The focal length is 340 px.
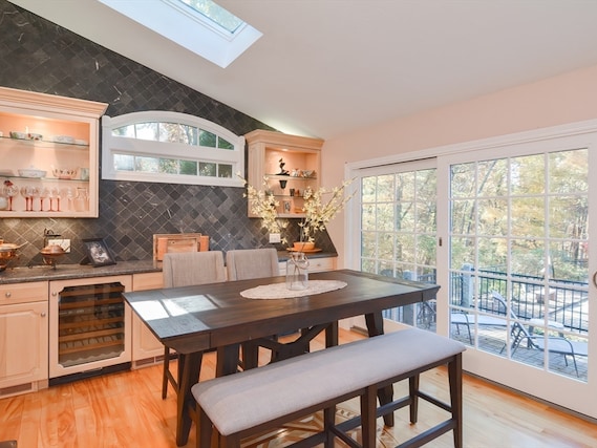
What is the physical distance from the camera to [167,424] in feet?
6.98

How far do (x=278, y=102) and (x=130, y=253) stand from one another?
2.19m

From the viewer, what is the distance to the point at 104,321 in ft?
9.16

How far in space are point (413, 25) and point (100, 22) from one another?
8.51ft

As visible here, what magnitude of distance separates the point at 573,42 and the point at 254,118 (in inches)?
118

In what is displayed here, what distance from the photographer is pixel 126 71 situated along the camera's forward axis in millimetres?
3351

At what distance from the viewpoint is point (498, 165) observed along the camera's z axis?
272 cm

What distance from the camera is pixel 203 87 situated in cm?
368

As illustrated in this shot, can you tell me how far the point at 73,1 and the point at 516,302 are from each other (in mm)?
4228

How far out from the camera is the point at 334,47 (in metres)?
2.64

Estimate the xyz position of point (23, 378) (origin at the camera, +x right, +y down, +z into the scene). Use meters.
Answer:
(-2.00, 1.12, 2.40)

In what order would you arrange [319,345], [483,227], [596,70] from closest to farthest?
[596,70] < [483,227] < [319,345]

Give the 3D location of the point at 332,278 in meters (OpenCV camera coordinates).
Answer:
(0.25, 0.42, 2.62)

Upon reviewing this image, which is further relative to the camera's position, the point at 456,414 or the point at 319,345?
the point at 319,345

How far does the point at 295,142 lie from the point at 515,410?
3.19 meters

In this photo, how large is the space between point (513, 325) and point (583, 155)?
1.30 m

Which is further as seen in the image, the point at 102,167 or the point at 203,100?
the point at 203,100

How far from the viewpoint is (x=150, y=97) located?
3.48 m

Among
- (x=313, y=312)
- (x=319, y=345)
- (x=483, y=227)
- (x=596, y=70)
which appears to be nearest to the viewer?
(x=313, y=312)

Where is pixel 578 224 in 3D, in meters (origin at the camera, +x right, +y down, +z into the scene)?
(1.86, 0.00, 2.34)

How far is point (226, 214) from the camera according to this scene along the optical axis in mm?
3921

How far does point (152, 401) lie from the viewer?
7.85ft

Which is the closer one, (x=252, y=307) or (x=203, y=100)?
(x=252, y=307)
